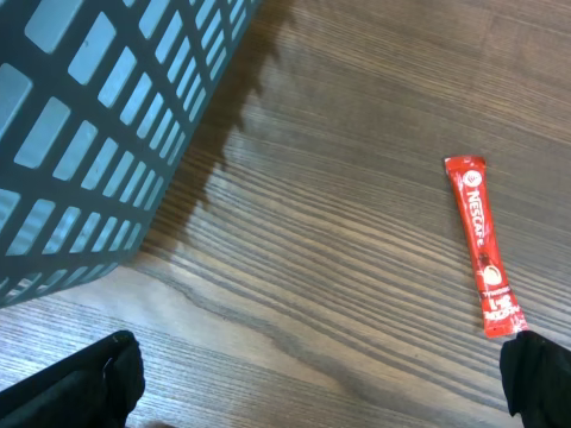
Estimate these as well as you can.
Operator: Is the gripper going to be short of the red coffee stick @ (465, 167) even after moving 10 cm in the direction it points? Answer in JSON.
Robot: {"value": true}
Operator: What does the arm have to do, in the gripper's frame, to bring its fingertips to the grey basket @ (82, 76), in centimeters? Answer in JSON. Use signs: + is right and down and forward.
Robot: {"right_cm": -9.5, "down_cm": -5.5, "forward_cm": 8.6}
Operator: is the red coffee stick @ (465, 167) more right than the gripper fingers
Answer in JSON.
Robot: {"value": true}
